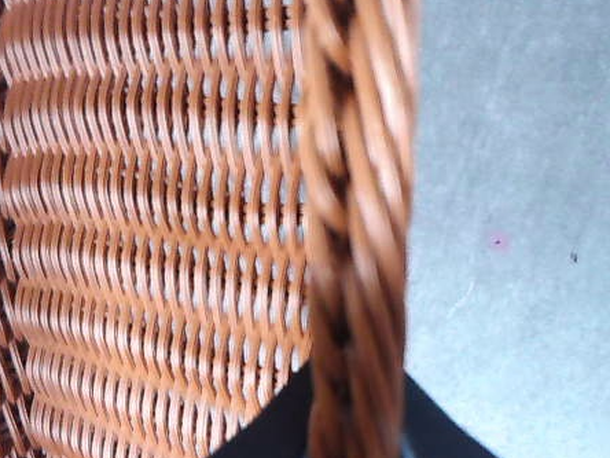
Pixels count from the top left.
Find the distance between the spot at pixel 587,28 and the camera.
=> about 29.2 cm
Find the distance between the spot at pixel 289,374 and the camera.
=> about 17.6 cm
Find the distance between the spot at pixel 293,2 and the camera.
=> about 16.4 cm
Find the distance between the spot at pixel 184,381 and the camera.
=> about 19.8 cm
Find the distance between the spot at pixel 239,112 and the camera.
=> about 17.8 cm
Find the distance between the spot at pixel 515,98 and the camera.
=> about 30.7 cm
